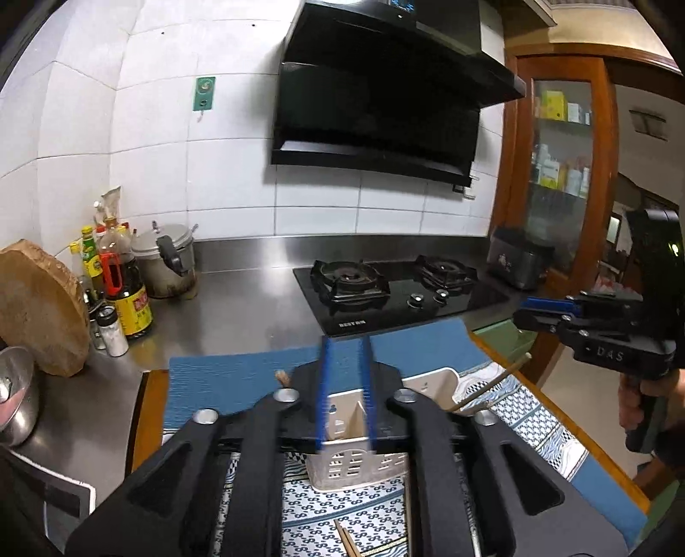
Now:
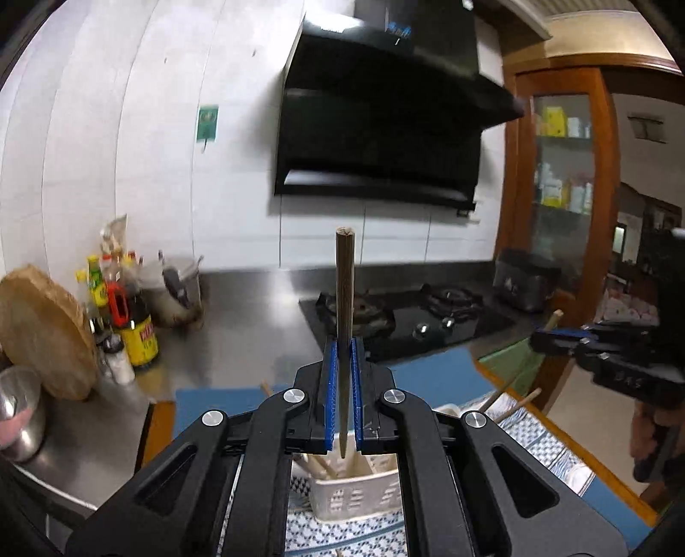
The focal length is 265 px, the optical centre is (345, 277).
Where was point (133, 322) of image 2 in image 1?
[127, 292]
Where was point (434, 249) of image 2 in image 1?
[429, 222]
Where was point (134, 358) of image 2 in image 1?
[128, 328]
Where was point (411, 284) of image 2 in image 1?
[406, 255]
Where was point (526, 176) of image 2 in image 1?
[523, 156]
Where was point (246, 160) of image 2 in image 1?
[242, 128]
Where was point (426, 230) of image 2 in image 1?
[422, 203]
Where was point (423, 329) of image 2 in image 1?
[417, 299]
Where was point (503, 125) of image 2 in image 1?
[502, 105]
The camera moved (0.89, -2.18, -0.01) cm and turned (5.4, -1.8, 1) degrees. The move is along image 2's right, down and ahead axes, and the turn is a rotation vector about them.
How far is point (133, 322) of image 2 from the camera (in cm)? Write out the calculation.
In image 1: (127, 292)
Lens distortion: too large to triangulate
Estimated depth ≈ 46.4 cm
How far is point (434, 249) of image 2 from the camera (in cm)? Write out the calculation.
In image 1: (429, 222)
Lens distortion: small
With the camera's turn undone = (429, 222) rotated by (-5.4, 1.8, -1) degrees = (436, 246)
Parallax in y = 246 - 249 = -3 px, too small to triangulate
Estimated depth ≈ 119.7 cm
